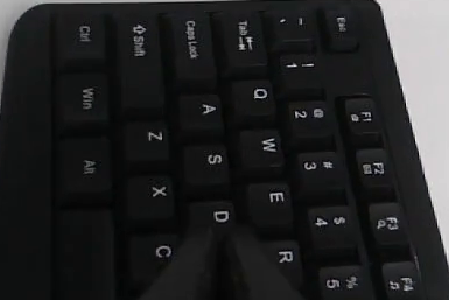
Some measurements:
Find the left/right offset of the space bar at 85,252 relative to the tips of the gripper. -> Something like 3.9cm left.
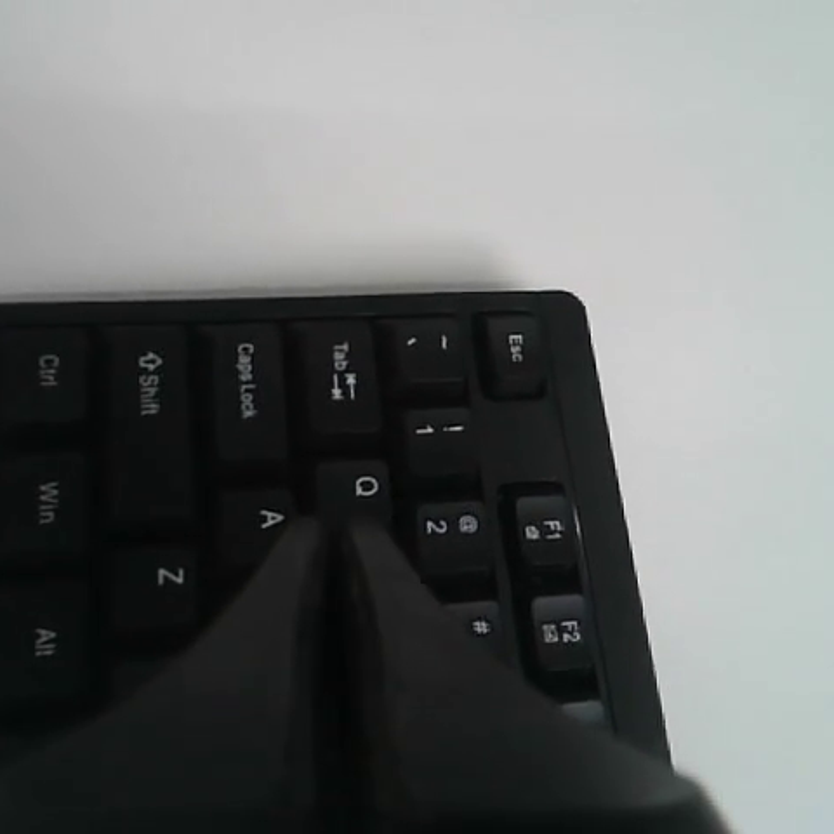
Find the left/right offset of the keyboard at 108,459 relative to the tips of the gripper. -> Something like 4.1cm left.
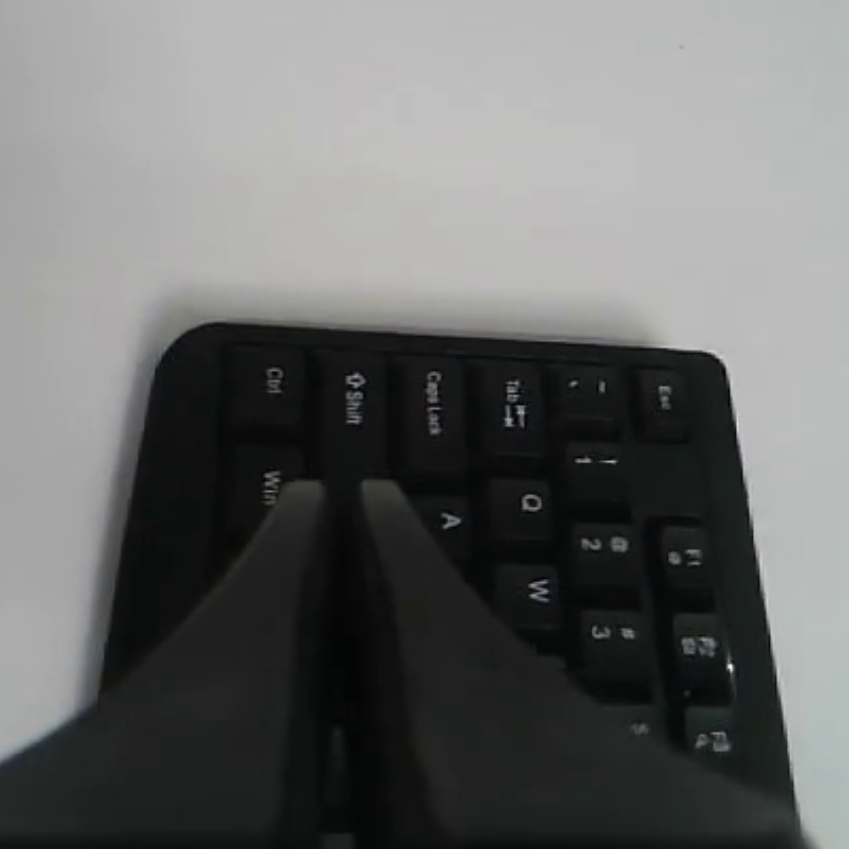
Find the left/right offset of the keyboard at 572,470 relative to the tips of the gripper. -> Something like 5.6cm right.
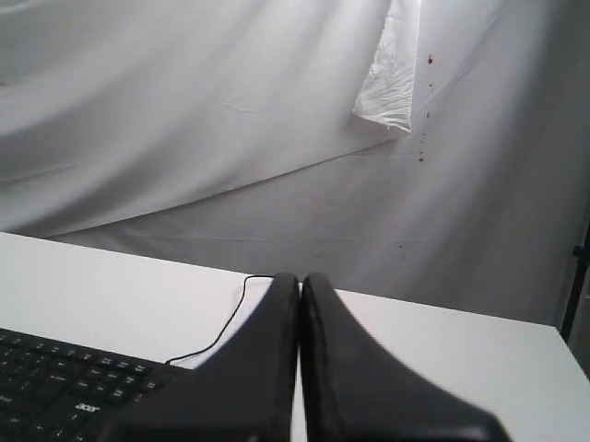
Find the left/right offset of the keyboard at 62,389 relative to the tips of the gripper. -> Something like 22.1cm left.
